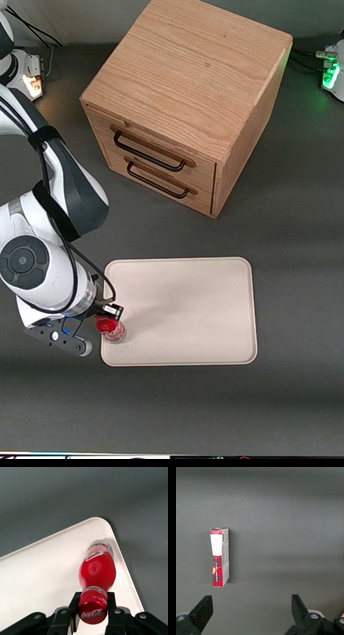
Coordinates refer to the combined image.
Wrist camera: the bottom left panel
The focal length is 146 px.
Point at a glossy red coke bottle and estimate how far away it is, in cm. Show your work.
Location: (96, 571)
Opposite edges: (79, 582), (113, 582)
Size in the image = 113 - 79 = 34 px
Physical size ≈ 4.2 cm
Depth = focal length × physical size / size in the image = 146 × 4.2 / 34 = 18.0 cm
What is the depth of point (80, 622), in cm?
34.6
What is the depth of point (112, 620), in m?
0.098
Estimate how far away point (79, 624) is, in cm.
34.7
